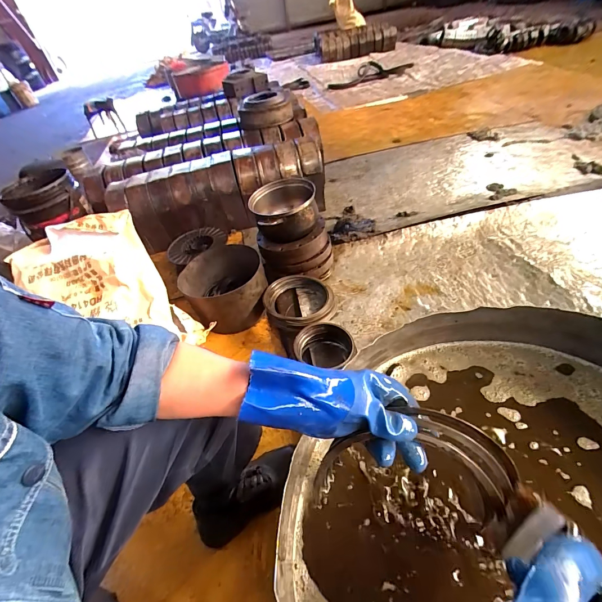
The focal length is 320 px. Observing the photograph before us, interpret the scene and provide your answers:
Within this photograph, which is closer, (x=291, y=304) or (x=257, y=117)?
(x=291, y=304)

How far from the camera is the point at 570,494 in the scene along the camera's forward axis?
1.253 feet

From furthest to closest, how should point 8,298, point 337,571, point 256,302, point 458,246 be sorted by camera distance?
point 458,246 → point 256,302 → point 337,571 → point 8,298

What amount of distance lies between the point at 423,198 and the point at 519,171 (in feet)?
1.67

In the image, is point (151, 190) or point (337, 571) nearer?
point (337, 571)

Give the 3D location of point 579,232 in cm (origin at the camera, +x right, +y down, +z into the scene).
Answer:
(99.4, -24.4, 113.7)

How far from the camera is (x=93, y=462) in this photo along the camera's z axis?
0.36 m

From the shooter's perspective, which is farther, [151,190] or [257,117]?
[257,117]

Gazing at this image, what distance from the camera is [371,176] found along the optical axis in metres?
1.65

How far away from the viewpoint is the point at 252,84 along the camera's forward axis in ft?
6.98

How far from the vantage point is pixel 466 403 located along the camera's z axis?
0.47 metres

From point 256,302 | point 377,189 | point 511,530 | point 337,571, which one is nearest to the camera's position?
point 511,530

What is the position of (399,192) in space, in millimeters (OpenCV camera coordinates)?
(452, -499, 1460)

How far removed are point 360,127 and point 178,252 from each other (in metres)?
1.77

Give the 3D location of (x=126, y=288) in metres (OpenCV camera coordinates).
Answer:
(-0.449, -0.033, 0.822)

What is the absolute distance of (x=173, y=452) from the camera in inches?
15.01

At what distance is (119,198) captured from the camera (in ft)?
4.48

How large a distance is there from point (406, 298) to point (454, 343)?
463 mm

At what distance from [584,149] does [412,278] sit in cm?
147.9

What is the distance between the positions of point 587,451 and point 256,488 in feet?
1.76

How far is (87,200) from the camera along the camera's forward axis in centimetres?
156.3

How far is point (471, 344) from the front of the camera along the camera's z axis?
0.53m

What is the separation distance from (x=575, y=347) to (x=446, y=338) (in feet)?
0.59
